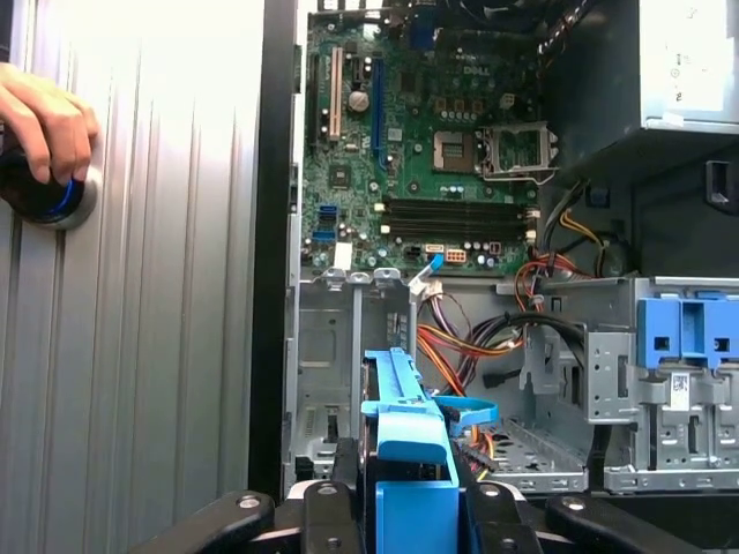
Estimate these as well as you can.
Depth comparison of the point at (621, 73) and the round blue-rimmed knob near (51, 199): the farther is the round blue-rimmed knob near (51, 199).
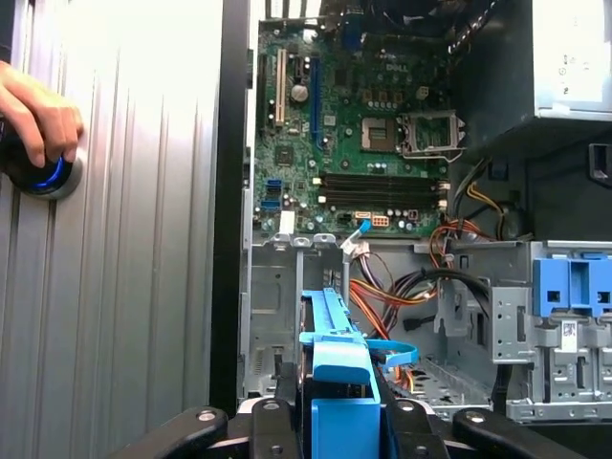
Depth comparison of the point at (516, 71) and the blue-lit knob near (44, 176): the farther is the blue-lit knob near (44, 176).
